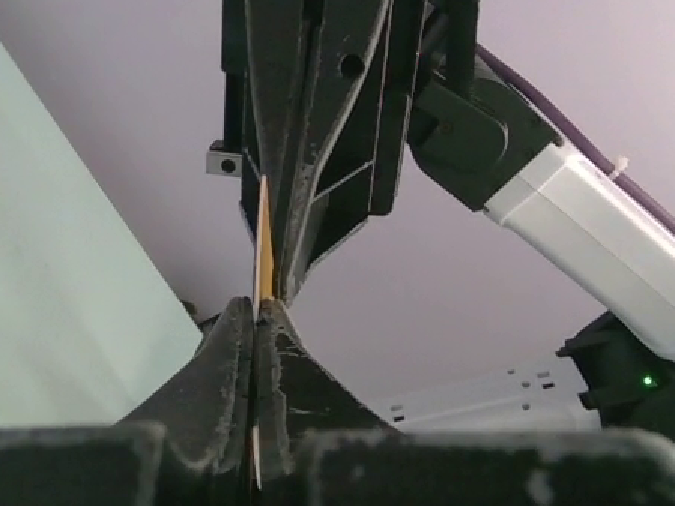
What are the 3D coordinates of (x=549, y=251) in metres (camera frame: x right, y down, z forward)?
(0.116, -0.001, 0.373)

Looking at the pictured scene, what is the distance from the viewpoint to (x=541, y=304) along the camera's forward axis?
2.569ft

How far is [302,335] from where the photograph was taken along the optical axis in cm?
81.5

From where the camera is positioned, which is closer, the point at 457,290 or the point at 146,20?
the point at 146,20

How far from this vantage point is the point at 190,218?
2.494ft

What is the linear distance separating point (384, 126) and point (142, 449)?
0.22 metres

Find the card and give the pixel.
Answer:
(260, 240)

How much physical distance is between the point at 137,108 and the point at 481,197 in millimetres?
497

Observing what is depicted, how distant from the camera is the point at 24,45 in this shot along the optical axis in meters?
0.69

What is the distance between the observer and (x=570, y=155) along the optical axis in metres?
0.34

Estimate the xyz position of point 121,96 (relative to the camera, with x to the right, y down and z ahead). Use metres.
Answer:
(-0.246, -0.178, 0.706)

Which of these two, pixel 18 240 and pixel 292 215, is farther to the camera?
pixel 18 240

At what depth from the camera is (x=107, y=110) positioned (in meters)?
0.71

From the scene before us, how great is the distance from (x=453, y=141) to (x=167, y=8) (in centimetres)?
47.5

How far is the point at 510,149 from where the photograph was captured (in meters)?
0.33

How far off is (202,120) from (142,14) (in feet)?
0.43

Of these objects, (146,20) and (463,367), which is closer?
(146,20)

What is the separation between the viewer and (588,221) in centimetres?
36.3
